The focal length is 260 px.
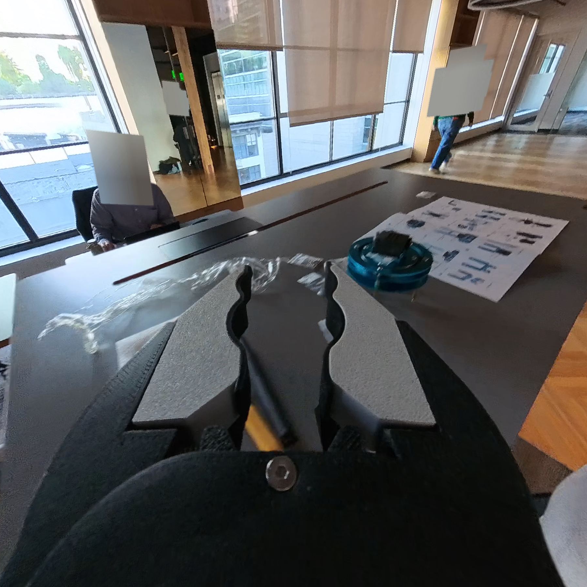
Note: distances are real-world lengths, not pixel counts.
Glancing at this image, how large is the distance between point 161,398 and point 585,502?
1.165 ft

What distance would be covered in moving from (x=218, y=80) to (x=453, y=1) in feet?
16.322

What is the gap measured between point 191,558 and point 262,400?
0.266 m

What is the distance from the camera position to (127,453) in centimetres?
5.7

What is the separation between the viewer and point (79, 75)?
2419 millimetres

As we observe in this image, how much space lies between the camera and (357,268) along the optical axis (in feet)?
1.252

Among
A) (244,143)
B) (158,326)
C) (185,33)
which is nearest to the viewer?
(158,326)

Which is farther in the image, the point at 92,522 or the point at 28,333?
the point at 28,333

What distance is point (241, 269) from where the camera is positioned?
0.408ft

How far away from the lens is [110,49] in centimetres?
203.5

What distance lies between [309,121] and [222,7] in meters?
1.723

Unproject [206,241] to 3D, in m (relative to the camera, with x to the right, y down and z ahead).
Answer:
(-0.213, -0.127, 0.639)

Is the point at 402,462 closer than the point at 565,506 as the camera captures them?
Yes

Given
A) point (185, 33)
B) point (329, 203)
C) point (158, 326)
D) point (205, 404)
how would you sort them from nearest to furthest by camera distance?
point (205, 404), point (158, 326), point (329, 203), point (185, 33)

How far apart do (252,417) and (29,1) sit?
12.181ft

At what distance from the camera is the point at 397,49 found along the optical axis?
14.991 feet

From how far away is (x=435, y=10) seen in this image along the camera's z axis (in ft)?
15.464

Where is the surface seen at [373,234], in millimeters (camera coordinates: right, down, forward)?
(184, -137, 607)

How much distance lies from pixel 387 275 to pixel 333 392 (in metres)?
0.315

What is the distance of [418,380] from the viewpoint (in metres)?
0.073

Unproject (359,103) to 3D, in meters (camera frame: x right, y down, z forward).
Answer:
(1.149, -3.327, 4.555)

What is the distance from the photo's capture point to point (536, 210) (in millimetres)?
674
